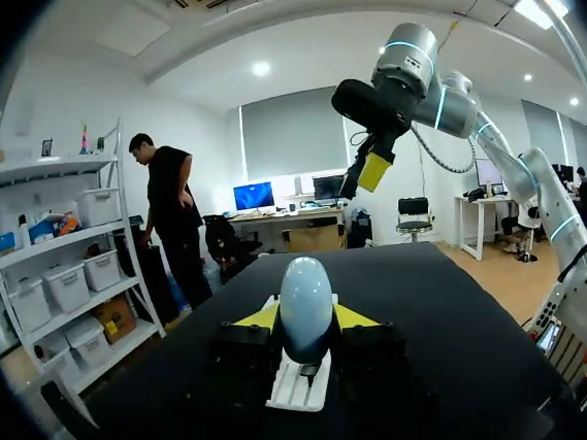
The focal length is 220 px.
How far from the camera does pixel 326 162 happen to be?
2898mm

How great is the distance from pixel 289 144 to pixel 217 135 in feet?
3.690

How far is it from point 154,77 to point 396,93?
2.646 m

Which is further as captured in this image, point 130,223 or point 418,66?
point 130,223

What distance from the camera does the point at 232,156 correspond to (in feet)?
10.707

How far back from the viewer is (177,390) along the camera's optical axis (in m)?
0.210

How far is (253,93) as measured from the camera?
2666mm

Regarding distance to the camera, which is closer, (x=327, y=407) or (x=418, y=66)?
(x=327, y=407)

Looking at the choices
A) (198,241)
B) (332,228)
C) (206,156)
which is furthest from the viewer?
(206,156)

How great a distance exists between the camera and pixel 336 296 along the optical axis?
1.483 ft

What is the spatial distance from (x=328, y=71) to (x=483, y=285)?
115.16 inches

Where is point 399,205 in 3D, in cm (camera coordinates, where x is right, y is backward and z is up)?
(107.0, -201.0, 15.0)

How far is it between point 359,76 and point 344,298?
294.0 centimetres

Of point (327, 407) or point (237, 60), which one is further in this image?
point (237, 60)

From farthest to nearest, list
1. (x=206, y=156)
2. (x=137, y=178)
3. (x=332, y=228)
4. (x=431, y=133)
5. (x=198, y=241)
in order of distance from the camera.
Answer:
(x=206, y=156), (x=431, y=133), (x=137, y=178), (x=332, y=228), (x=198, y=241)

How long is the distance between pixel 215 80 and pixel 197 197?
1.498 metres

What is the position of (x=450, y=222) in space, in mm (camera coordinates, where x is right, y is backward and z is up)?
(2075, -2345, -18)

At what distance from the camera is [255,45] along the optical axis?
1.603 m

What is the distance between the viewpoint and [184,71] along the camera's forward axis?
5.715 feet

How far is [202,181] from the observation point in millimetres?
2704

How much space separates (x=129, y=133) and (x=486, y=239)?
4.613m

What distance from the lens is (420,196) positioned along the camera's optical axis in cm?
252.6

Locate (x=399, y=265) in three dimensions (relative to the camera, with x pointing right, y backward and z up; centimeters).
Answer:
(30.3, -56.0, -13.0)
